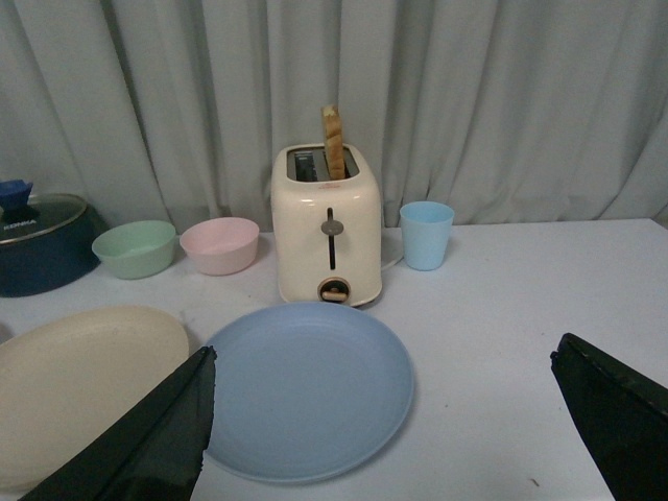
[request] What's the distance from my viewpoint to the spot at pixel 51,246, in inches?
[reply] It's about 22.7 inches away.
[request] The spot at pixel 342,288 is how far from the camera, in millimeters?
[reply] I'd estimate 505 millimeters.
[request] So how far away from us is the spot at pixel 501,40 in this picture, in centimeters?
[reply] Close to 56.9 centimeters.
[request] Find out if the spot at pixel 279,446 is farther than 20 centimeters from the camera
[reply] yep
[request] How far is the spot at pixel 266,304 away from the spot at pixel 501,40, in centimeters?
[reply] Somewhere around 48.6 centimeters.
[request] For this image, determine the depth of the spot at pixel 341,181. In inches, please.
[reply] Approximately 19.1 inches.
